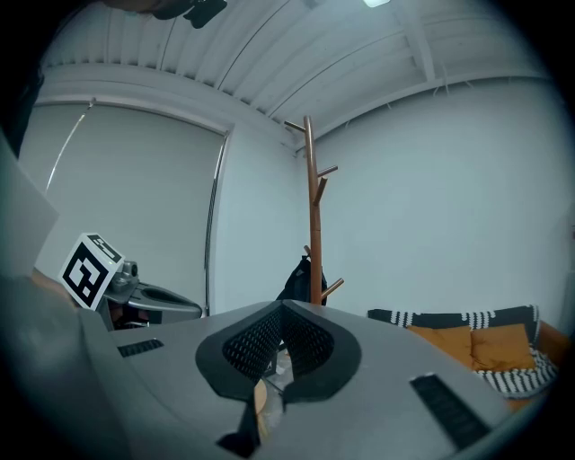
Camera-to-pole located at [313, 207] range (inches)? Answer: 15.4in.
Which is nearer to us in this shot, the point at [245, 209] or the point at [290, 254]? Answer: The point at [245, 209].
Which object, the point at [182, 261] or the point at [283, 167], has more distance to the camera? Answer: The point at [283, 167].
How much greater is the camera distance to the point at [338, 127] than to the point at [238, 192] (inches)? Answer: 9.5in.
Please tell me the depth of the point at [185, 127] as seen from the camera. Measure in inches. Answer: 37.1in.
Estimate the true distance between the point at [290, 254] and the pole located at [313, 207]. Measure in inches. Answer: 40.8in.
